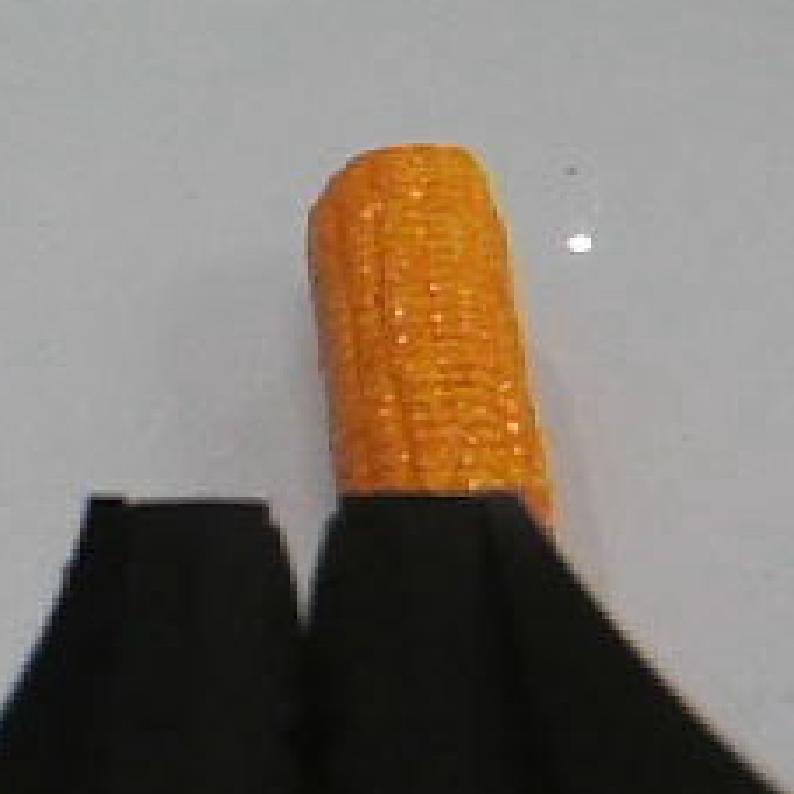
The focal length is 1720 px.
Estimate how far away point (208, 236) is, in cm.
43.4
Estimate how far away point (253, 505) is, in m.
0.114
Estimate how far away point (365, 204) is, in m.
0.360
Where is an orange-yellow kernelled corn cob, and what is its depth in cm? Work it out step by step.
Pixel: (403, 232)
Endpoints: (324, 357), (517, 325)
Size in the image = √((517 − 324)² + (357 − 325)²) = 196 px
Real size ≈ 3.8 cm
Depth = focal length × real size ÷ size in the image = 1720 × 3.8 ÷ 196 = 33.3 cm
